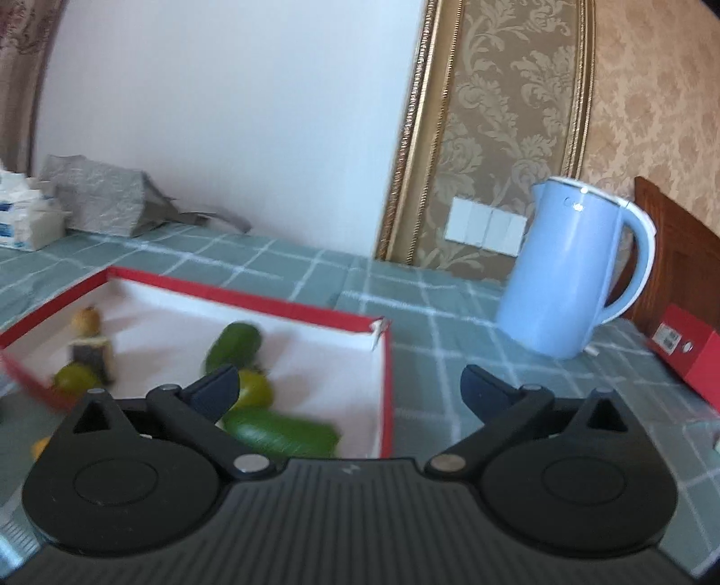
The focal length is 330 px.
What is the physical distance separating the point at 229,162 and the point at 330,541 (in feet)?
2.661

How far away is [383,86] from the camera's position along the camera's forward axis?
64.5 cm

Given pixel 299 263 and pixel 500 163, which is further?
pixel 500 163

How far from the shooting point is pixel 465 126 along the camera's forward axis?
0.586 meters

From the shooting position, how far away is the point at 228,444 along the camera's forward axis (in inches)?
2.44

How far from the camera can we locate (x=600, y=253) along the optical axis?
1.135ft

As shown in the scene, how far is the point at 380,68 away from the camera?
0.630m

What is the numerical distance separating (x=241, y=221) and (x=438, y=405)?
484mm

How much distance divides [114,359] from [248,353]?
12.3 cm

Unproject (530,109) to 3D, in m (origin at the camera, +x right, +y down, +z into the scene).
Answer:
(0.377, -0.366, 0.557)

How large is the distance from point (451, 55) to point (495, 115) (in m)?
0.152

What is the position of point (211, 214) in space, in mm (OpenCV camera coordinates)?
(-287, -145, 646)

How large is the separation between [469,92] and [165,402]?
0.699m

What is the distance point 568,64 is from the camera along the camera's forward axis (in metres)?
0.504

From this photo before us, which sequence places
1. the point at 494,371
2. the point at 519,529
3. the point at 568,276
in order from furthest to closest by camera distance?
1. the point at 568,276
2. the point at 494,371
3. the point at 519,529

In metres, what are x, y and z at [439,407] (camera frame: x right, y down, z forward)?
(0.078, 0.107, 0.271)

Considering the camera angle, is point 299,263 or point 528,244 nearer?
point 528,244

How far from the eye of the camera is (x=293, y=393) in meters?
0.252

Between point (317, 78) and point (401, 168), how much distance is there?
11.58 inches

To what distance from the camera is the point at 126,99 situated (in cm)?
66.8

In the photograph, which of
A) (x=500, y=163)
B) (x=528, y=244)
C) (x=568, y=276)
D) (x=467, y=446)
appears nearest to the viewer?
(x=467, y=446)

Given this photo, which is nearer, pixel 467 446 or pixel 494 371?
pixel 467 446

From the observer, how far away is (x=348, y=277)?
0.515 metres
